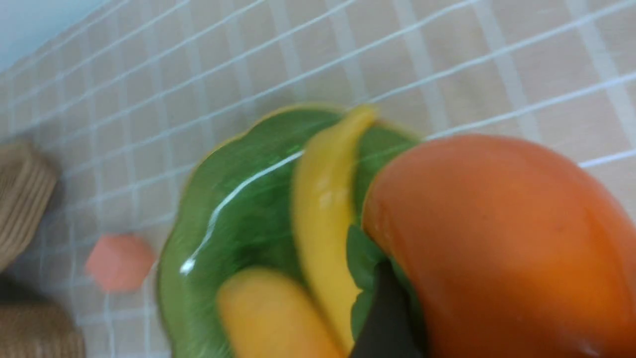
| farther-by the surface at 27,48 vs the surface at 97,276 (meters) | 0.169 |
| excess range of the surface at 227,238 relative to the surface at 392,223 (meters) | 0.217 |
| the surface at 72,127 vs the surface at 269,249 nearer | surface at 269,249 |
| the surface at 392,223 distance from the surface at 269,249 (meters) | 0.216 |
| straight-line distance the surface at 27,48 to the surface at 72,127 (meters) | 0.155 |
